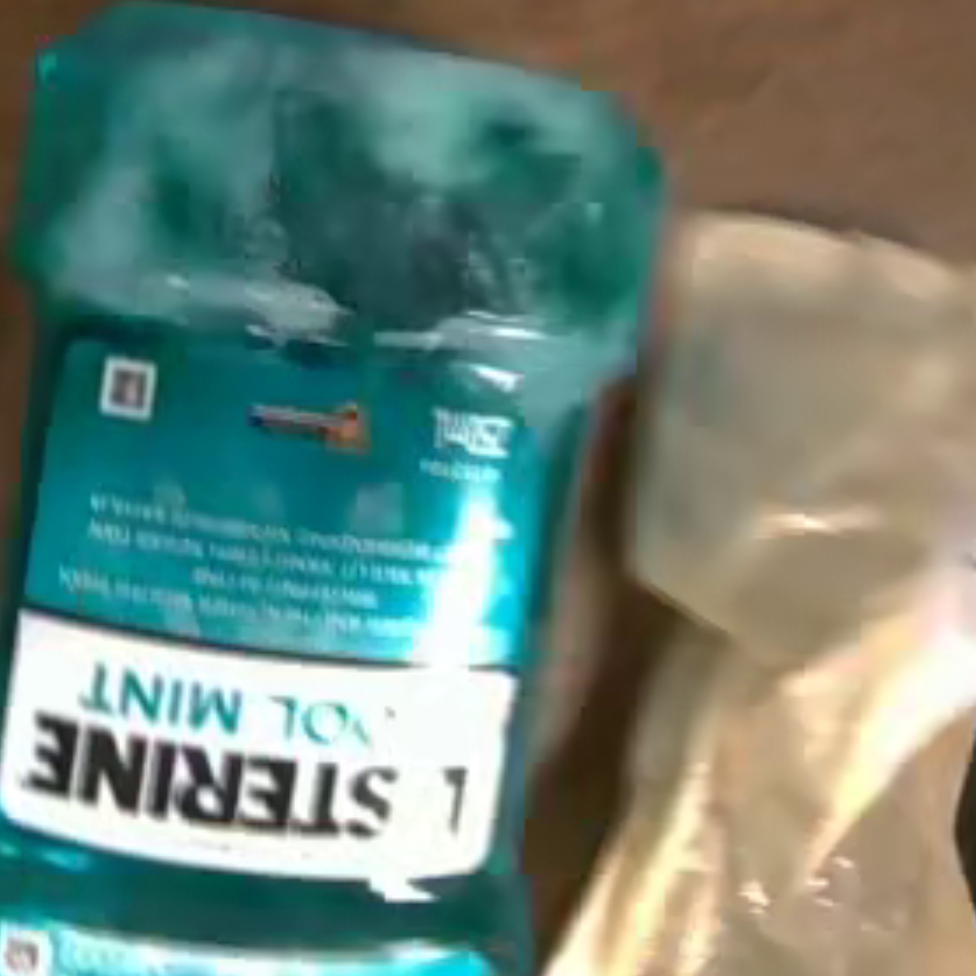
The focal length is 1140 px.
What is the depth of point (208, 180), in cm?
11.9
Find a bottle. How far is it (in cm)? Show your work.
Pixel: (292, 526)
Opposite edges: (19, 503), (562, 581)
Apparent size = √((562 - 19)² + (581 - 503)²) = 549 px
True size ≈ 6.3 cm
Depth = focal length × true size / apparent size = 1140 × 6.3 / 549 = 13.1 cm
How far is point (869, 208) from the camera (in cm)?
17.7
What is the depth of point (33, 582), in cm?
12.2
